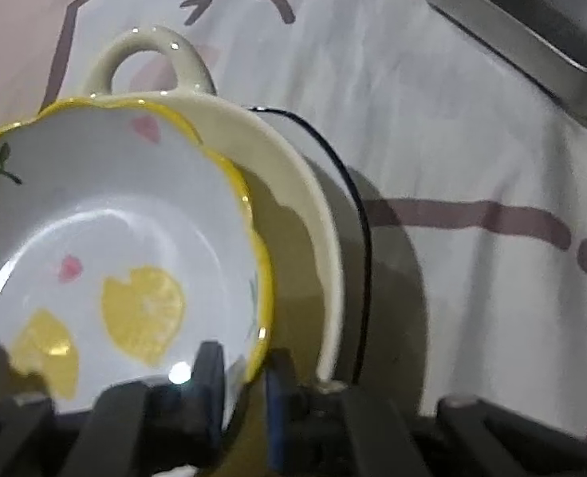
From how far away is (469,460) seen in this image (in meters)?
0.075

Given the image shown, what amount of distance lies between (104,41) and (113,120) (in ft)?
0.577

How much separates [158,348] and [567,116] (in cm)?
19.1

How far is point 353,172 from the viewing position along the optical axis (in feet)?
0.814

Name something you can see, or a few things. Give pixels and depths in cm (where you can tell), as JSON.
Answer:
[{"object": "cream dish", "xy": [158, 57]}, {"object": "plate", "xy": [356, 226], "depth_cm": 19.3}]

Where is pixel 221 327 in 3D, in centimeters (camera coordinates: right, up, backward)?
(-2.1, -2.6, -16.8)

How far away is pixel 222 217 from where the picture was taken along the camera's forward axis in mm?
167

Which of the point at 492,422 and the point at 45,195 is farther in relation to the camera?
the point at 45,195

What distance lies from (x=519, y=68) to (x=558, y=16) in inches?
1.68

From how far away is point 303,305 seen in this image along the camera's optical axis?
0.498 ft

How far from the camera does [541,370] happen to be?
196 millimetres

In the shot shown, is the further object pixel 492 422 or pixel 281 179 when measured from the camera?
pixel 281 179

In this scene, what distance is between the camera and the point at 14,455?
0.068 m

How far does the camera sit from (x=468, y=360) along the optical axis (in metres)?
0.204

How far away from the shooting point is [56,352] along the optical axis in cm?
18.3

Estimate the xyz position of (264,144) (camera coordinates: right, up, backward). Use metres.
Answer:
(-0.008, 0.028, -0.174)

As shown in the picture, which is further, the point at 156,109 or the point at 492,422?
the point at 156,109

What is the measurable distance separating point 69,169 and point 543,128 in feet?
0.621
